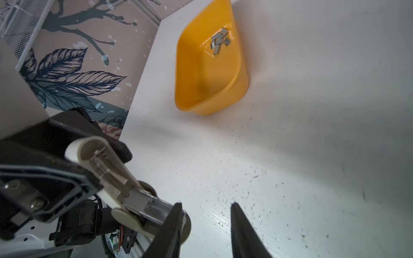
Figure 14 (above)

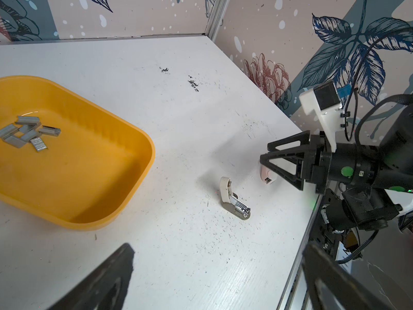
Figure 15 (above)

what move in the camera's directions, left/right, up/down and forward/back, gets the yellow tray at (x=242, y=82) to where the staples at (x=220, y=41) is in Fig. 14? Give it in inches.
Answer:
left by 1.1 inches; up by 5.2 inches; forward by 4.5 inches
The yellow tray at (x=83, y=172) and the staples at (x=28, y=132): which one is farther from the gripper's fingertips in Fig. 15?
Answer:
the staples
